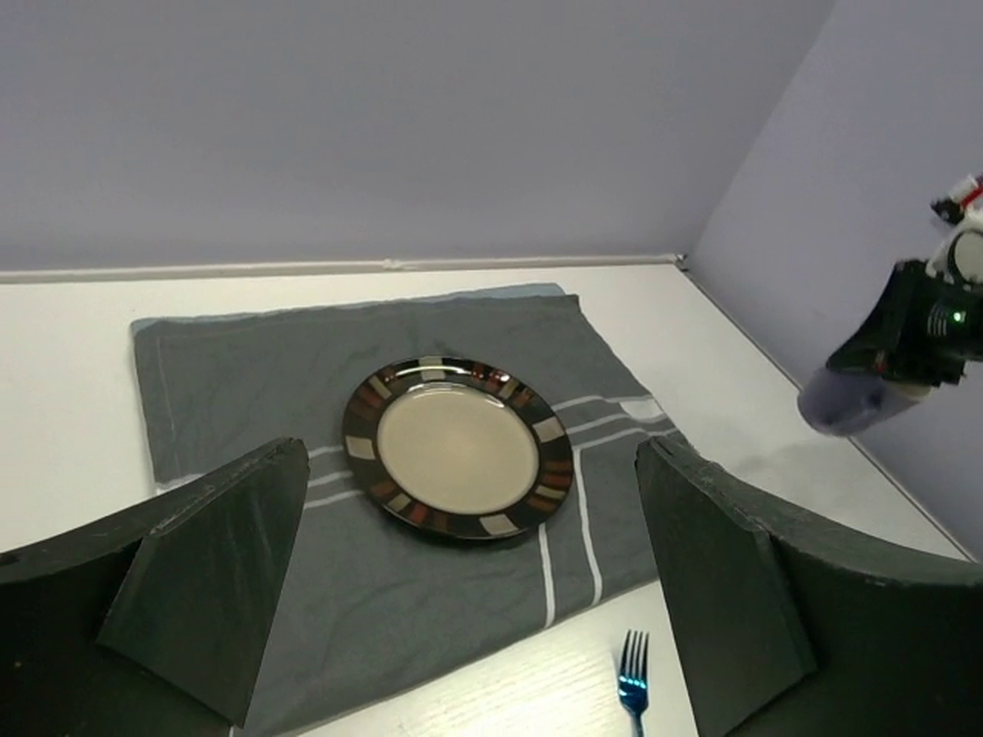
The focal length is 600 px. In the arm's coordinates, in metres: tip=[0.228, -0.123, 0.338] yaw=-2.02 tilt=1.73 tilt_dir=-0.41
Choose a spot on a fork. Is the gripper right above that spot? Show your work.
Fork: pixel (633, 674)
Where the gripper would land: below the image
Error right in the image: about 0.208 m
Error up in the image: about 0.094 m
Image right, in the arm's axes = (cos(yaw), sin(yaw)) = (cos(-2.02), sin(-2.02)) = (-0.434, -0.901)
Image up, in the arm's axes = (-sin(yaw), cos(yaw)) = (0.901, -0.434)
Move = error right * image right + error up * image up = 0.208 * (-0.434, -0.901) + 0.094 * (0.901, -0.434) = (-0.006, -0.228) m
New position = tip + move = (0.228, -0.123) + (-0.006, -0.228) = (0.222, -0.351) m
Length of the move = sqrt((-0.006)^2 + (-0.228)^2) = 0.228 m
Lined up (within 0.02 m)? 0.228 >= 0.02, so no
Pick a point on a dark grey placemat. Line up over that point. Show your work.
Dark grey placemat: pixel (384, 610)
Where the gripper would land: below the image
Error right in the image: about 0.008 m
Error up in the image: about 0.119 m
Image right, in the arm's axes = (cos(yaw), sin(yaw)) = (cos(-2.02), sin(-2.02)) = (-0.434, -0.901)
Image up, in the arm's axes = (-sin(yaw), cos(yaw)) = (0.901, -0.434)
Move = error right * image right + error up * image up = 0.008 * (-0.434, -0.901) + 0.119 * (0.901, -0.434) = (0.104, -0.059) m
New position = tip + move = (0.228, -0.123) + (0.104, -0.059) = (0.332, -0.182) m
Length of the move = sqrt(0.104^2 + (-0.059)^2) = 0.120 m
Lined up before moving (within 0.02 m)? 0.120 >= 0.02, so no
